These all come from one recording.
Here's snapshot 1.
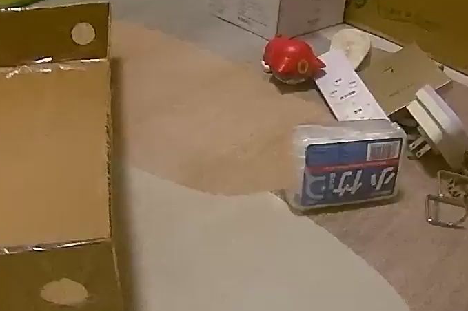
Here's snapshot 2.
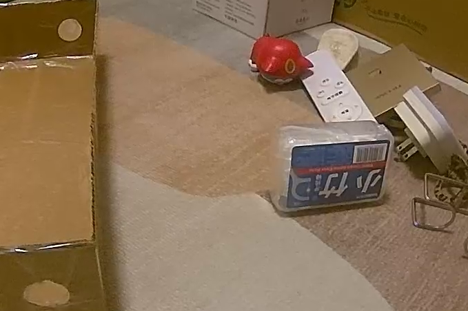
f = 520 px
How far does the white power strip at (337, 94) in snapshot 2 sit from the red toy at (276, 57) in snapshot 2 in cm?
6.8

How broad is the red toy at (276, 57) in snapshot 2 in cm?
6.2

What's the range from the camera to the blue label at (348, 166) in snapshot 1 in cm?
35.1

